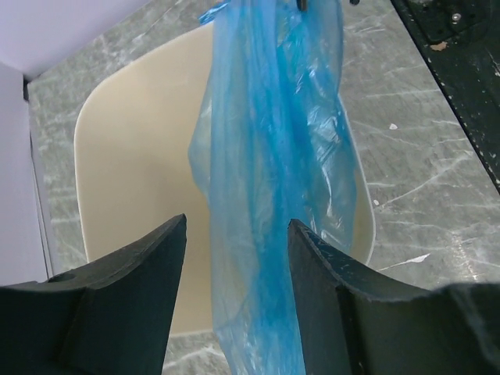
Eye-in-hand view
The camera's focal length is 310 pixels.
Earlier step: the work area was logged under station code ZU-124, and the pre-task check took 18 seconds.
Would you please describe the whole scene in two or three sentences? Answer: A crumpled, see-through blue plastic bag hangs across a cream-coloured container with rounded corners. The container is on a grey, marble-patterned surface, with a pale ridged object to the left and something black at the upper right. Two dark fingers reach in from the bottom of the view.
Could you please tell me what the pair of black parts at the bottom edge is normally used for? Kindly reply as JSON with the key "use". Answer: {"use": "gripping objects"}
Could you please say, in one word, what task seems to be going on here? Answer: Tidying
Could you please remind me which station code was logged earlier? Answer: Station code ZU-124
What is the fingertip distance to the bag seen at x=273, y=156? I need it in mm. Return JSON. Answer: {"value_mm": 53}
